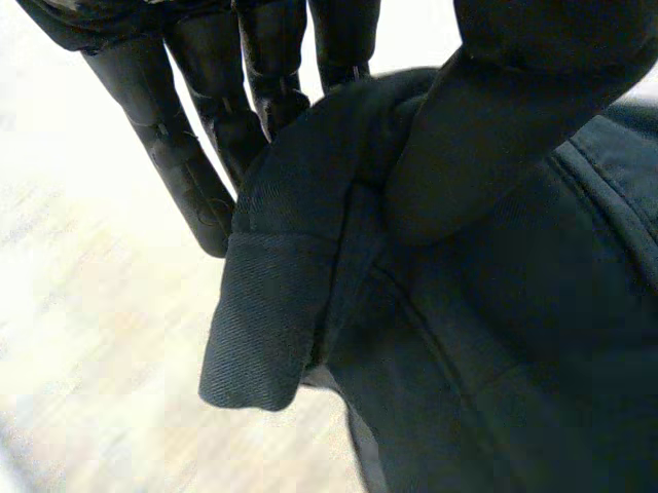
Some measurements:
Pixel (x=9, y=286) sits 59.5 cm from the camera.
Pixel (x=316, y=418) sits 53.6 cm from the camera.
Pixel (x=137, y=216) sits 62.1 cm from the camera.
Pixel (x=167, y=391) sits 54.9 cm from the camera.
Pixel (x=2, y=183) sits 63.7 cm from the camera.
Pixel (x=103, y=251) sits 60.7 cm from the camera.
